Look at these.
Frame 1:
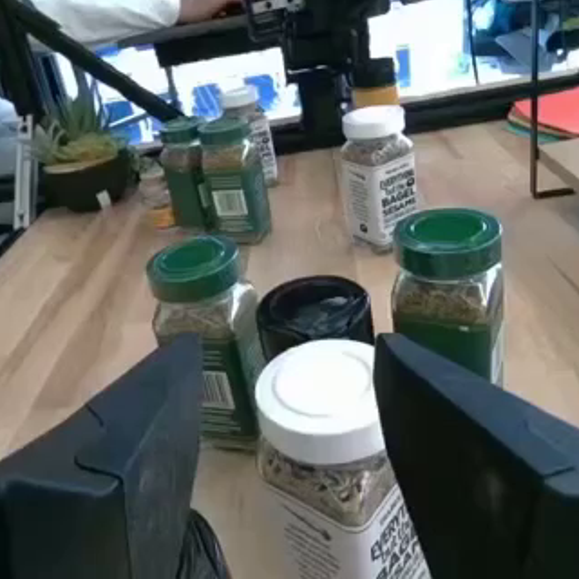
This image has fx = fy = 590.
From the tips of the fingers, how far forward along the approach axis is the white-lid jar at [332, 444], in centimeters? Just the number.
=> 4
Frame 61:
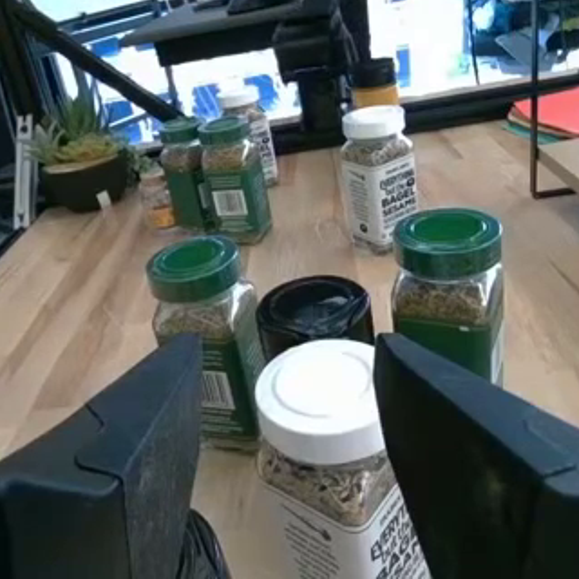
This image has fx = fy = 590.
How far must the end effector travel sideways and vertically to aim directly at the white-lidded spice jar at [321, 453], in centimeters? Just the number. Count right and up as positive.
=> (1, -5)
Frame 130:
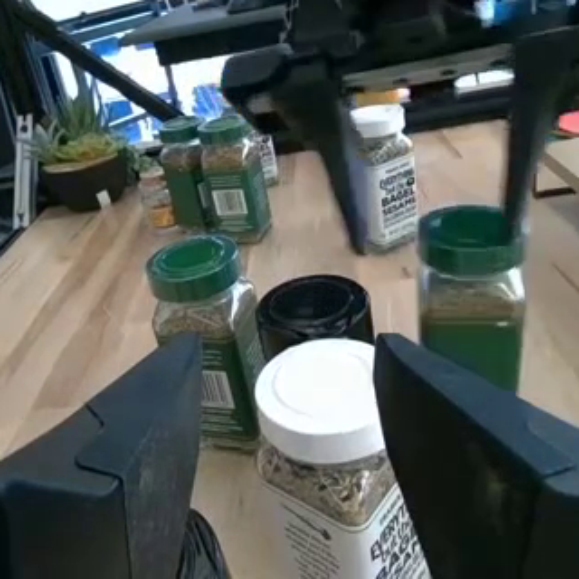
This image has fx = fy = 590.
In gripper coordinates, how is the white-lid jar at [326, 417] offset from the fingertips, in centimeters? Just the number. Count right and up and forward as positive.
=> (1, -5, 4)
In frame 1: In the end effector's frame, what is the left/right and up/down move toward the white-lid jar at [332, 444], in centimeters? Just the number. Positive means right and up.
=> (2, -5)
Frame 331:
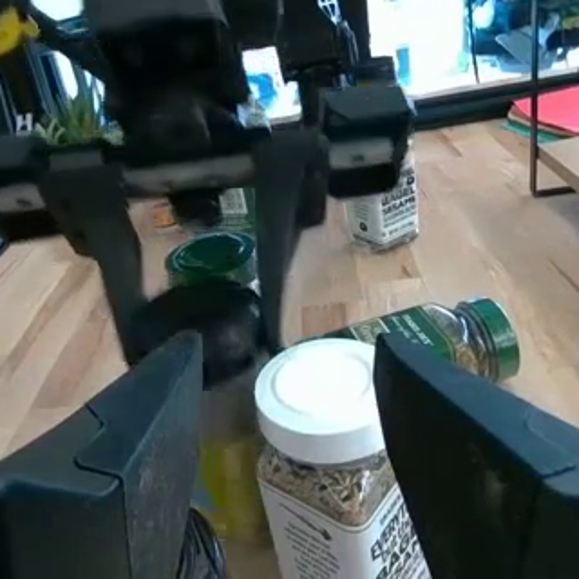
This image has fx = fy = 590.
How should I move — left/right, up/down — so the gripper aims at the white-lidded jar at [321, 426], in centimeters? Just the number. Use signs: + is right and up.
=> (1, -5)
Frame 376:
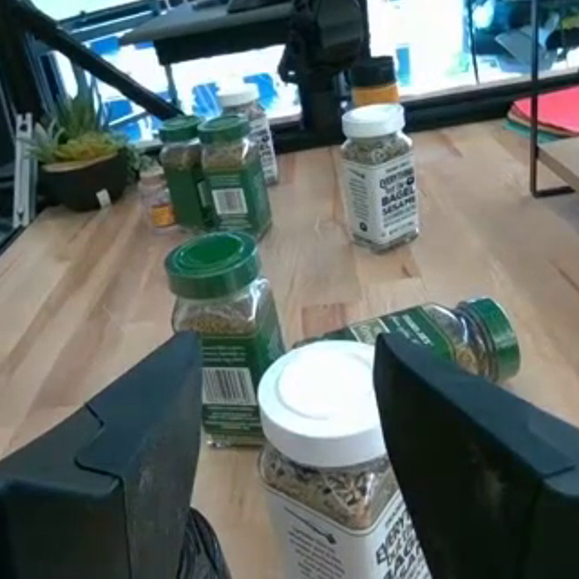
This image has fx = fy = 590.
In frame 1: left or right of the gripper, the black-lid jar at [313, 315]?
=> right
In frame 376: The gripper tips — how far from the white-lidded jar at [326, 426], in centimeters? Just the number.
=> 6
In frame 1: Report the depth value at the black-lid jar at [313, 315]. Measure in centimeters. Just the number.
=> 22
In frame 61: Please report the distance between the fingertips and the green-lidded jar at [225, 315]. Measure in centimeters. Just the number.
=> 16
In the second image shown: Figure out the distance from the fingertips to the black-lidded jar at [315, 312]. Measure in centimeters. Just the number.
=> 12
